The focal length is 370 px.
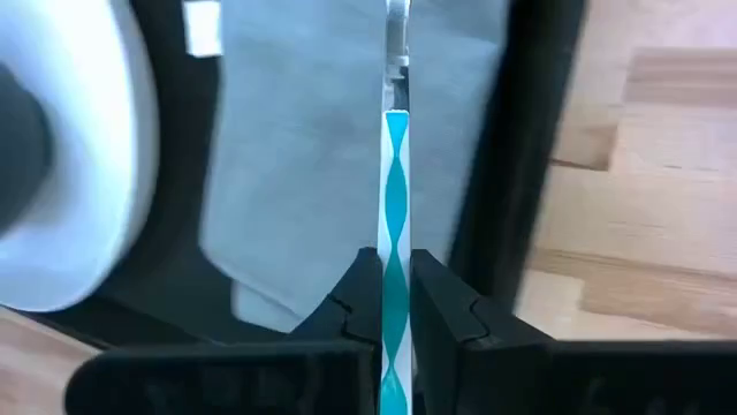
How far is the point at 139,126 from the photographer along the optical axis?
0.632ft

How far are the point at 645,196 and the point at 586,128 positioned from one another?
33mm

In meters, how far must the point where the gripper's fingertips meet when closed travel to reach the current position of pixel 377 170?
0.063

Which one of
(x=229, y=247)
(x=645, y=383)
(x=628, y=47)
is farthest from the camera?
(x=229, y=247)

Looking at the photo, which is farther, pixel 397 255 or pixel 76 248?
pixel 76 248

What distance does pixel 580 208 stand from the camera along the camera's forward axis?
0.482 ft

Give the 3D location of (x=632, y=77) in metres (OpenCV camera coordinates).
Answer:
(0.095, -0.046, 0.133)

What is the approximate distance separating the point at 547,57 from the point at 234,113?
0.452 ft

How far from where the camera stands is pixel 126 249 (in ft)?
0.738

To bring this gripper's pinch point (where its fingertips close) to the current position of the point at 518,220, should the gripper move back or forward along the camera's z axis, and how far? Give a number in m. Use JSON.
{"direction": "forward", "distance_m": 0.035}

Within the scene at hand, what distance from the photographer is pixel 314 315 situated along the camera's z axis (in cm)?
6.8

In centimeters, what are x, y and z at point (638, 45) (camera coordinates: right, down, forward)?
(9.5, -5.6, 13.0)

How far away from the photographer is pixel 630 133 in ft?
0.448

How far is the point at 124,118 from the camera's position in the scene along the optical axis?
0.210 metres

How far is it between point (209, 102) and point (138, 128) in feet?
0.124

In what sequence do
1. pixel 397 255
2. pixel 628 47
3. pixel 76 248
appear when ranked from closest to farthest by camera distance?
pixel 397 255 < pixel 628 47 < pixel 76 248

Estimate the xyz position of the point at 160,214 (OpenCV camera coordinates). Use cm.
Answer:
(-12.7, 0.6, 22.7)

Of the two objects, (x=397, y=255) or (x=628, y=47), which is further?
(x=628, y=47)

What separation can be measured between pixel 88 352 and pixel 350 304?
12.63 inches

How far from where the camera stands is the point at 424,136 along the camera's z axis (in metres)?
0.149

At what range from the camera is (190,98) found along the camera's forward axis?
20.1 centimetres

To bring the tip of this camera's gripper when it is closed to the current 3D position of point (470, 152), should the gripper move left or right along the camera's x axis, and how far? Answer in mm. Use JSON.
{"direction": "right", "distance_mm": 29}

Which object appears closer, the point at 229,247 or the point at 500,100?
the point at 500,100

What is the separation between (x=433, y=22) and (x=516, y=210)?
0.257 feet

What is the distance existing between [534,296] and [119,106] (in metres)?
0.239

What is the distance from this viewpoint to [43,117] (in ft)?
0.756

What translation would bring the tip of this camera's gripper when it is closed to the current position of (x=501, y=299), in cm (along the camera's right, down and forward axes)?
(4.1, 1.8, 3.7)
